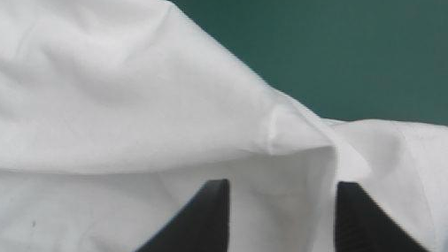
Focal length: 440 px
Input: Sideways distance, fingertips to the cloth at (125, 109)?
A. 68 millimeters to the right
B. 68 millimeters to the left
Output: B.
